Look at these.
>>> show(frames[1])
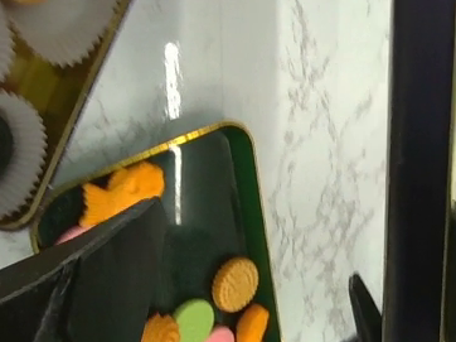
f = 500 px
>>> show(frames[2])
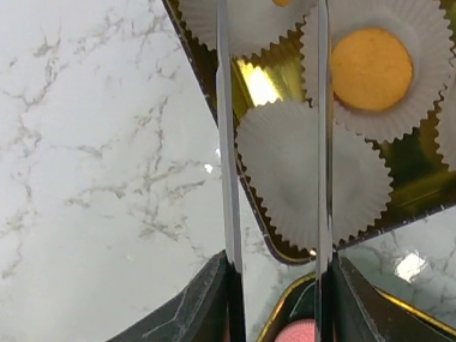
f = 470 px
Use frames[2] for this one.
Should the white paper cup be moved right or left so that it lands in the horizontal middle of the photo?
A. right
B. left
B.

